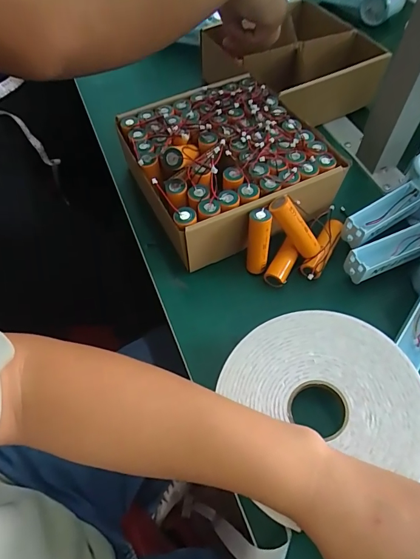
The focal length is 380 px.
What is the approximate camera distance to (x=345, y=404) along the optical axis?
302 millimetres

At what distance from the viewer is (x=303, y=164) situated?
1.253 ft

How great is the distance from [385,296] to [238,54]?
36.8 cm

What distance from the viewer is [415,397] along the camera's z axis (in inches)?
11.56

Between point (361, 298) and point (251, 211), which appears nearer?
point (251, 211)

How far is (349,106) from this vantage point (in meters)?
0.503

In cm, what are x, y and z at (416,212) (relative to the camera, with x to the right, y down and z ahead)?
(21.8, -7.1, 40.2)

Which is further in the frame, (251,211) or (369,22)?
(369,22)

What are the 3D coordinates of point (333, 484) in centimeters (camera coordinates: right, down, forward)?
(7.4, 12.3, 22.8)

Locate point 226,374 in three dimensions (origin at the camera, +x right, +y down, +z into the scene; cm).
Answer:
(1.4, 8.1, 32.4)

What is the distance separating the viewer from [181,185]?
0.378m

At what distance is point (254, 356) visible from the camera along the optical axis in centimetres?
32.9

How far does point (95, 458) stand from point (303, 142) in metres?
0.348

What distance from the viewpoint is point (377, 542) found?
0.693ft

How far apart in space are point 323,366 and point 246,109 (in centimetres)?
28.8

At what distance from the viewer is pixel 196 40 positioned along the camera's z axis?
555 millimetres

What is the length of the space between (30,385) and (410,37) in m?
0.456

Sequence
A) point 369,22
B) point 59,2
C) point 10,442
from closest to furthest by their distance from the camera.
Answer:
point 59,2
point 10,442
point 369,22

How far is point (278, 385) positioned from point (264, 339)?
40 millimetres

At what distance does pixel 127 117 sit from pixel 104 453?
348 millimetres

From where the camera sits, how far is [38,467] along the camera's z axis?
44.6 cm

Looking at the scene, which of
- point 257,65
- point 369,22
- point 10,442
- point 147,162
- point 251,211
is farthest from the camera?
point 369,22

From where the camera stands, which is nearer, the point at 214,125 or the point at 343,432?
the point at 343,432
